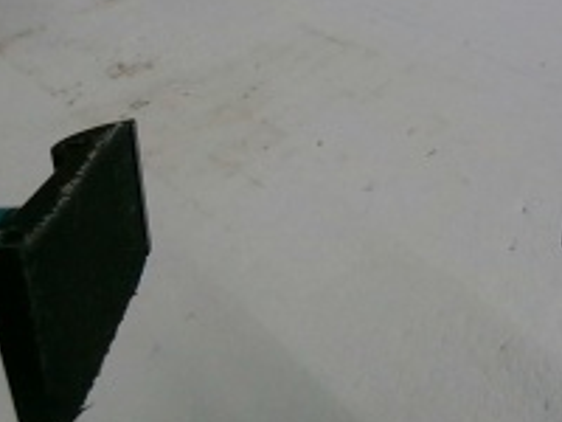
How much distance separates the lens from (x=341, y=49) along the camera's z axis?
0.292 m

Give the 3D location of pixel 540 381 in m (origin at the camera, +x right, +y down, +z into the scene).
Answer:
(0.073, 0.047, 0.168)

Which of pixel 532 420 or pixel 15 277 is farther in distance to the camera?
pixel 532 420

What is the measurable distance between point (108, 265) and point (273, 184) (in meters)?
0.133

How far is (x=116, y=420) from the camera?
168 mm

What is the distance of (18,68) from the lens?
292 millimetres

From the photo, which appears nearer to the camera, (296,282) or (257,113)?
(296,282)

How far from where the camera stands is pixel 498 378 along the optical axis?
0.170 metres

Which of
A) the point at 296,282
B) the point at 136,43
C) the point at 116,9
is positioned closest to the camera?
the point at 296,282

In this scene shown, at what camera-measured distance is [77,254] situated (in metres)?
0.087

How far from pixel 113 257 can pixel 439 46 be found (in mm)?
234

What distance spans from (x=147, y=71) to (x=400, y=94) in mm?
117

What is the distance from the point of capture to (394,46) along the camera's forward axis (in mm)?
293

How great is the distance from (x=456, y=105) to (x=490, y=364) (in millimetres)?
124

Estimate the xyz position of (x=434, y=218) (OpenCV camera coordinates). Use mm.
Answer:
(54, 2, 213)

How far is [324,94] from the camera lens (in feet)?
0.874

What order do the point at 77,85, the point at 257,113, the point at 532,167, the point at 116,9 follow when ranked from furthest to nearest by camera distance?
the point at 116,9 → the point at 77,85 → the point at 257,113 → the point at 532,167

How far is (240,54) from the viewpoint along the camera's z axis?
293 mm

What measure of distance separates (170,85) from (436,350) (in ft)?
0.553

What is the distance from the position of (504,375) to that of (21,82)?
0.785ft

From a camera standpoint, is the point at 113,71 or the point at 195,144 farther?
the point at 113,71

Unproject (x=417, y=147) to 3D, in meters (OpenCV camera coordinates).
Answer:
(0.054, -0.025, 0.239)

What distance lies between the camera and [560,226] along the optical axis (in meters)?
0.207
